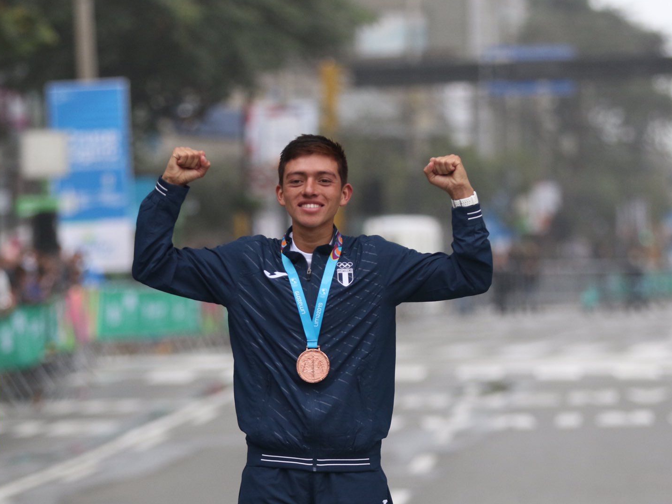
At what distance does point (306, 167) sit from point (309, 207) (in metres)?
0.12

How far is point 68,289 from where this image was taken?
22.9 metres

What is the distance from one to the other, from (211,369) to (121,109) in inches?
207

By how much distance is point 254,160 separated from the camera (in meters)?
38.7

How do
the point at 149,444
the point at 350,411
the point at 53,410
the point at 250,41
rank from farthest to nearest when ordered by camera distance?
the point at 250,41
the point at 53,410
the point at 149,444
the point at 350,411

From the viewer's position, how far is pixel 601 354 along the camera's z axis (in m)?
26.9

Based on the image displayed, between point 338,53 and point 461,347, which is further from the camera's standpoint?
point 338,53

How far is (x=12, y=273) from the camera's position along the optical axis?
21.6 m

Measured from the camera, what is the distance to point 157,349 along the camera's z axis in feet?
94.2

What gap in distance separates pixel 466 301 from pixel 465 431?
29203 mm

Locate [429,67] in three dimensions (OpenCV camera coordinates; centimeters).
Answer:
(337, -664, 5835)

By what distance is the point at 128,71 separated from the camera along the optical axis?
38.3 m

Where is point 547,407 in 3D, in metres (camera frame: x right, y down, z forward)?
(2.37, 1.74, 18.25)

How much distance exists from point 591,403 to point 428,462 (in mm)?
5451

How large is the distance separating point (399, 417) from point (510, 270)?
28987 millimetres

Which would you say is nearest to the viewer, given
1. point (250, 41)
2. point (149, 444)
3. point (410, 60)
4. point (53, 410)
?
point (149, 444)

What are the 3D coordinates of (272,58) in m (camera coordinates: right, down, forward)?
(-1.52, -4.62, 38.80)

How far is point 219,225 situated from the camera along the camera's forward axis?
44295 mm

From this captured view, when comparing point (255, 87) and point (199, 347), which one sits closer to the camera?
point (199, 347)

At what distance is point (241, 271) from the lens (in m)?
5.08

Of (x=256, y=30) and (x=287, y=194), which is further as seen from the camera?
(x=256, y=30)

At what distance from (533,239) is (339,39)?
3549 centimetres

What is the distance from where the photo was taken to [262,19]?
38.7m
